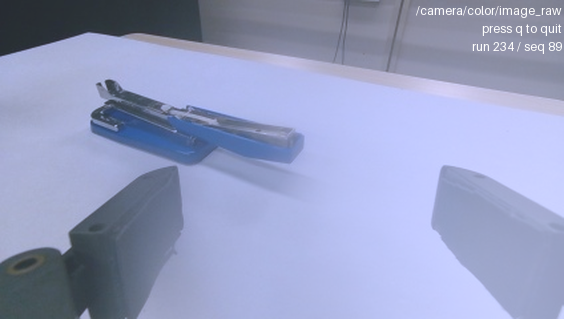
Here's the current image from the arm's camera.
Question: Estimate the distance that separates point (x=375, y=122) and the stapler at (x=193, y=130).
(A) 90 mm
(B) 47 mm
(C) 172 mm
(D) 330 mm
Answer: C

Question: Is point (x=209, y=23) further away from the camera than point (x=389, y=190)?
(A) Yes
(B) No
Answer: A

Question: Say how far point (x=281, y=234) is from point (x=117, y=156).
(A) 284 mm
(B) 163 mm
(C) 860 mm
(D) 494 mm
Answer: B

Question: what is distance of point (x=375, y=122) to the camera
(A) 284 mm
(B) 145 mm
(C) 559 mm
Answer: A

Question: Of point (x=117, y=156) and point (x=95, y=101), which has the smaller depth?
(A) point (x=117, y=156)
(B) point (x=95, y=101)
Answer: A

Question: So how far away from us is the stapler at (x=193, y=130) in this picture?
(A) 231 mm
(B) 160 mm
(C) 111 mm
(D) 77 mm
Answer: A

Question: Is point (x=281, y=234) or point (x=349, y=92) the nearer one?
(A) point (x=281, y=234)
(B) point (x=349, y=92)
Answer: A

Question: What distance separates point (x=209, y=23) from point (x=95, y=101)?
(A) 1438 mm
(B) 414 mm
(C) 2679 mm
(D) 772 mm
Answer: A

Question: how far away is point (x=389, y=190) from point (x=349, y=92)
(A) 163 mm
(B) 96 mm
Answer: A

